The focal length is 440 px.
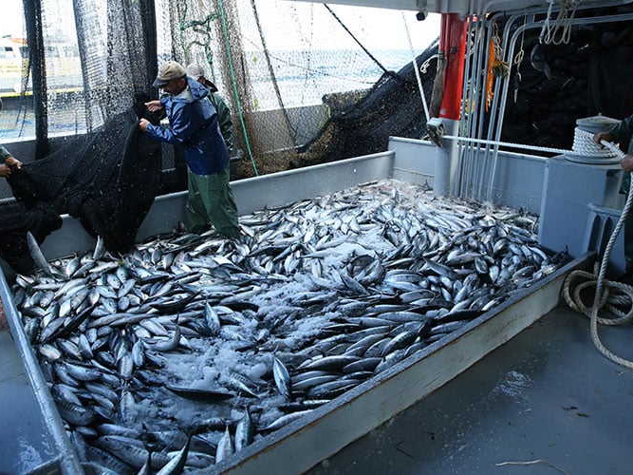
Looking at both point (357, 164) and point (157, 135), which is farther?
point (357, 164)

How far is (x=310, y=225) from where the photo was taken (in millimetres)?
6117

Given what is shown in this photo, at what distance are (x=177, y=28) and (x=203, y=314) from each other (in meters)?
4.08

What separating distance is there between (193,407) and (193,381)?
0.27m

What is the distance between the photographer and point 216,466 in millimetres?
1917

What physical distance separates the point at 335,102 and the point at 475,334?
19.9ft

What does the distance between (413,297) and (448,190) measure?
12.1 feet

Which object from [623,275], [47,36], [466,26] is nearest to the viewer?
[623,275]

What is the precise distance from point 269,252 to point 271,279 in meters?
0.73

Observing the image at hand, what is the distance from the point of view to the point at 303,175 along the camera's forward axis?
7.25m

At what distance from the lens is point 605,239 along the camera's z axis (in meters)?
3.97

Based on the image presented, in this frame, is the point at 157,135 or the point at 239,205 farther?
the point at 239,205

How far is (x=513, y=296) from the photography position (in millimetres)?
3316

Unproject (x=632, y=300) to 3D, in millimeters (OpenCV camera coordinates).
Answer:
(2552, 509, 3462)

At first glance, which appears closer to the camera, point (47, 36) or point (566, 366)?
point (566, 366)

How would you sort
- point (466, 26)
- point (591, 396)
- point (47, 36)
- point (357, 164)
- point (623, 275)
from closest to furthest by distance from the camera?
point (591, 396) < point (623, 275) < point (47, 36) < point (466, 26) < point (357, 164)

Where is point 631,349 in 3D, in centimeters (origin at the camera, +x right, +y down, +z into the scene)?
(235, 83, 320)

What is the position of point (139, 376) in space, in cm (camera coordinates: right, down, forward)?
(-127, 100, 318)

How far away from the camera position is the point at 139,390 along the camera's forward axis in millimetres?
3036

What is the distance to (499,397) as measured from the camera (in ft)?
8.94

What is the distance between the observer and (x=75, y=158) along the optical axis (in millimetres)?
5143

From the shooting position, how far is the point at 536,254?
15.3 feet

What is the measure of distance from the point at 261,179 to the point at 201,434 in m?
4.64
